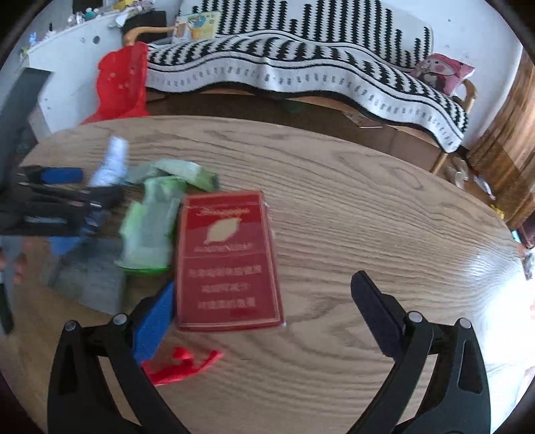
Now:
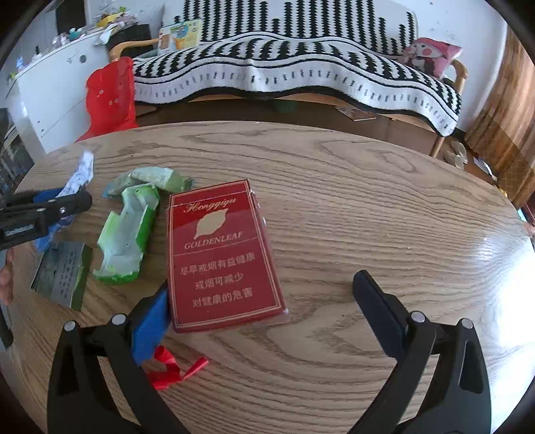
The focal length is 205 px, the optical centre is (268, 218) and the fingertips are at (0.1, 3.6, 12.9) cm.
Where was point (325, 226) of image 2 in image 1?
[342, 233]
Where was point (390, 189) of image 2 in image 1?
[399, 204]
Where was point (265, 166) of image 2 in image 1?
[288, 171]
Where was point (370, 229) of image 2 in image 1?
[381, 239]
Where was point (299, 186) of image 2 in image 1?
[319, 194]
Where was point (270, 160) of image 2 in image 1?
[293, 166]
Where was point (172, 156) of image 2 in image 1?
[195, 150]
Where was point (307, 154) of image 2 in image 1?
[327, 163]
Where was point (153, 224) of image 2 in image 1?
[177, 219]
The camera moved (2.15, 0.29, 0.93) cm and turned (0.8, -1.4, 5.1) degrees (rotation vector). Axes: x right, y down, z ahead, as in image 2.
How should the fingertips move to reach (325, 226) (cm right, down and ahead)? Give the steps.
Same point in image 1: (342, 233)
Lens distortion: too large to triangulate
Depth ≈ 14.0 cm
Right of the camera = (x − centre x) × depth ÷ focal length = (325 − 268) × 14.0 ÷ 205 = 3.9 cm
Down from the camera = (y − centre y) × depth ÷ focal length = (226 − 218) × 14.0 ÷ 205 = 0.5 cm
Offset = (right, down, depth) − fingertips = (3.9, 0.5, 14.0) − (0.1, 3.6, 12.9) = (3.8, -3.1, 1.1) cm
Between the fingers? no
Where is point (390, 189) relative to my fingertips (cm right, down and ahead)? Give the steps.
Same point in image 1: (399, 204)
Lens distortion: too large to triangulate
Depth ≈ 16.1 cm
Right of the camera ≈ 11.0 cm
Down from the camera ≈ -2.7 cm
Offset = (right, down, depth) − fingertips = (11.0, -2.7, 16.1) − (0.1, 3.6, 12.9) = (10.9, -6.3, 3.2) cm
Between the fingers? no
